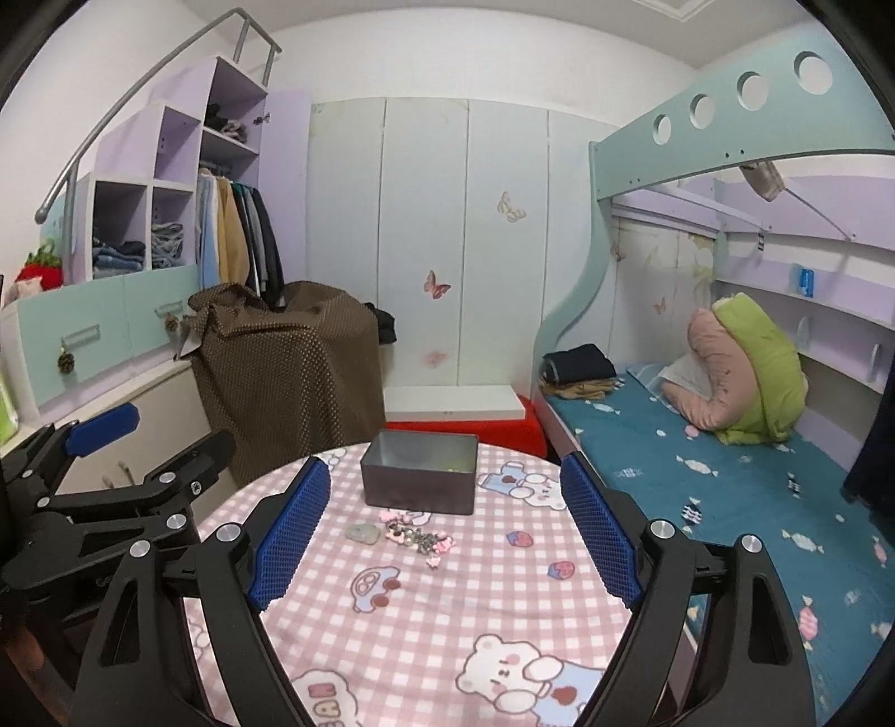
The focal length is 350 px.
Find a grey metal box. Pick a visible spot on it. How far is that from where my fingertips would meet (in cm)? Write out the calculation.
Where the fingertips would meet: pixel (443, 468), depth ≈ 12.9 cm
Grey metal box: pixel (408, 470), depth ≈ 40.3 cm
Ahead = object depth - fingertip depth = 40.3 - 12.9 = 27.4 cm
Right of the fingertips ≈ -4.0 cm
Down from the fingertips ≈ 8.1 cm
Distance = √(ahead² + right² + down²) = √(27.4² + (-4.0)² + 8.1²) = 28.9 cm
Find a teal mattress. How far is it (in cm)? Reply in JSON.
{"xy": [716, 501], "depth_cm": 72.8}
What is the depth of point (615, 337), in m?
1.680
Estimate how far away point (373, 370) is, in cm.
128.4
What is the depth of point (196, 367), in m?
0.897
